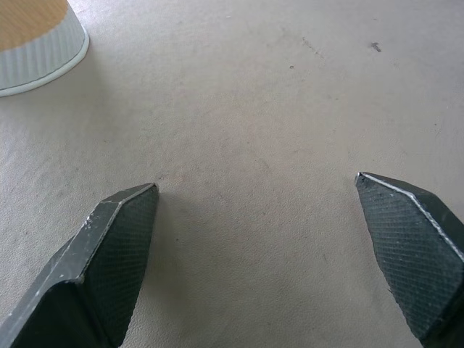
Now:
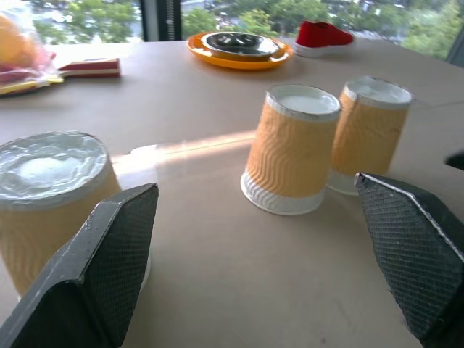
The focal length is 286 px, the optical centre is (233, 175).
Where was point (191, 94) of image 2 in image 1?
out of view
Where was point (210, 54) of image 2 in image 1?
out of view
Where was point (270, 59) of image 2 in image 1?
out of view
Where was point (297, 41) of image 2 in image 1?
out of view
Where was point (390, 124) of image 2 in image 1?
out of view
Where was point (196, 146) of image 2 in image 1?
out of view
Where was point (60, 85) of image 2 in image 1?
out of view
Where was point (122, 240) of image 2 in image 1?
on the gripper
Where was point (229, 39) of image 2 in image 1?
out of view
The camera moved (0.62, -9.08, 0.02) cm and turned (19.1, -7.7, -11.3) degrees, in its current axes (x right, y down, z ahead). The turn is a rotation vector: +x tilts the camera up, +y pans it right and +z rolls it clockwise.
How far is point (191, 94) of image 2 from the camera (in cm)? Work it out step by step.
Same point in image 1: out of view, so can't triangulate
Depth by eye ≈ 42.9 cm
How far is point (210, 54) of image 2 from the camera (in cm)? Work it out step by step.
Same point in image 1: out of view, so can't triangulate
Depth by eye ≈ 54.0 cm
